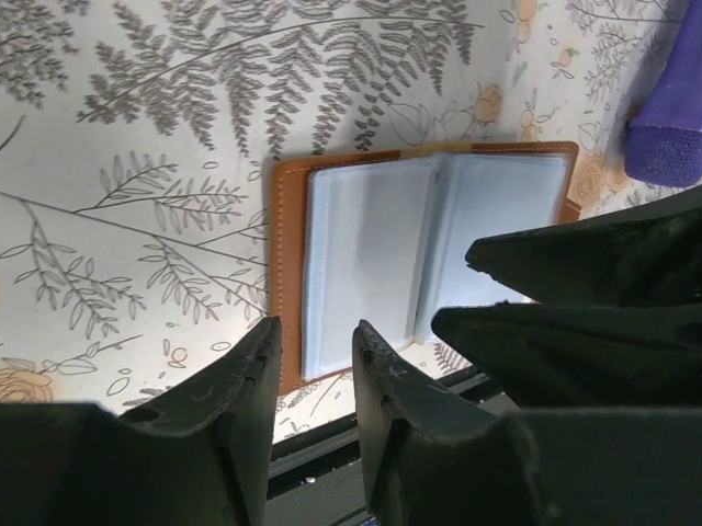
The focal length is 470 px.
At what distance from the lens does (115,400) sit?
0.541 ft

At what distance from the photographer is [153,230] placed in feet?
0.497

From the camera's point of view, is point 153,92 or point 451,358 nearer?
point 153,92

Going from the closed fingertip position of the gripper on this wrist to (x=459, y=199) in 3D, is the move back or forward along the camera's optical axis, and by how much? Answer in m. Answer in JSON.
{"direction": "forward", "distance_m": 0.066}

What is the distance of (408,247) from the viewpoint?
0.209 metres

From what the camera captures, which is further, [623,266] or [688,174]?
[688,174]

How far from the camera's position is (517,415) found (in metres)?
0.035

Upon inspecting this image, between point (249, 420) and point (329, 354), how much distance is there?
128 mm

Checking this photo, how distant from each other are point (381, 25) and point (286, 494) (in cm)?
22.1

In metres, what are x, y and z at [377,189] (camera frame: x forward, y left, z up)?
(0.189, -0.010, 0.029)

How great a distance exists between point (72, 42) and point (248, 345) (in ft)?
0.308

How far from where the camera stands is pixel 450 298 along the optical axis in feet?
0.776

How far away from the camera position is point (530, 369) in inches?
6.25

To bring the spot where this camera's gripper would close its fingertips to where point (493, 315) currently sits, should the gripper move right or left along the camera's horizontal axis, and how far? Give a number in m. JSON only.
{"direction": "right", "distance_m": 0.058}

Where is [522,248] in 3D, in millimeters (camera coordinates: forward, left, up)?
(193, -68, 6)

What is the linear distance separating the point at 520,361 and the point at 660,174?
0.661 feet

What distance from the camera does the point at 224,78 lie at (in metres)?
0.148

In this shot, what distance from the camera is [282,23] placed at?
0.153 meters

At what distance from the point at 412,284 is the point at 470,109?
0.275 ft

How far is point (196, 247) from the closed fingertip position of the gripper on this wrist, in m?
0.052

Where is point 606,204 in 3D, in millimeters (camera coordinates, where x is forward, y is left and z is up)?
(325, -170, 39)

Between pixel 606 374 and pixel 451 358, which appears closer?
pixel 606 374

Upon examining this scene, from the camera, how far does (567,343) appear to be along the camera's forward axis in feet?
0.475

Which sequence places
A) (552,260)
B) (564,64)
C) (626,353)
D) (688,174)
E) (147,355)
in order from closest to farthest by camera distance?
(626,353)
(147,355)
(552,260)
(564,64)
(688,174)

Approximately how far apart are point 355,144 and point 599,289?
11.0cm

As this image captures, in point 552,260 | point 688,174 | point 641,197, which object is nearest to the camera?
point 552,260

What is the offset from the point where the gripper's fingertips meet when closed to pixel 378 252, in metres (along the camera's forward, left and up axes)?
(0.053, -0.023, 0.025)
